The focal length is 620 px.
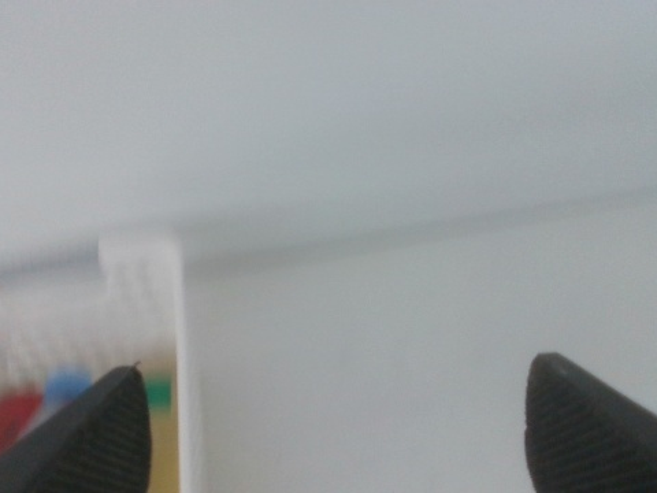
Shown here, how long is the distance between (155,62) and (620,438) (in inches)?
15.28

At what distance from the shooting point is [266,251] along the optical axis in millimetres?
599

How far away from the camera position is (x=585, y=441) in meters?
0.097

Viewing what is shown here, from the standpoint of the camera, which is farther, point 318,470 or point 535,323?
point 535,323

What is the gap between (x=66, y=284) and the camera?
1.436ft

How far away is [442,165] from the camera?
1.843ft

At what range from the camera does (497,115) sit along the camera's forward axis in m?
0.527

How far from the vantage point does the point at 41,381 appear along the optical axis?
1.624 feet

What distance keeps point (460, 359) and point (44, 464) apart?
0.475 m

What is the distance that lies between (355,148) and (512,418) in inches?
9.90

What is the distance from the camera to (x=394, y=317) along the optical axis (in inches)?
21.81

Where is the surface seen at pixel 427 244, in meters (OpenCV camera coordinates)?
(0.098, -0.002, 0.612)

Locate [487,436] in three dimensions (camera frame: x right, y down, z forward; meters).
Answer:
(0.123, 0.146, 0.482)

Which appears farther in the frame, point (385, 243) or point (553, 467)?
point (385, 243)

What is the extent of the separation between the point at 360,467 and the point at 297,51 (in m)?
0.307

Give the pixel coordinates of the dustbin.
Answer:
(178, 344)

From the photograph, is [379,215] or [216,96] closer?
[216,96]

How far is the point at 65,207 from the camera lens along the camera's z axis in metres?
0.497
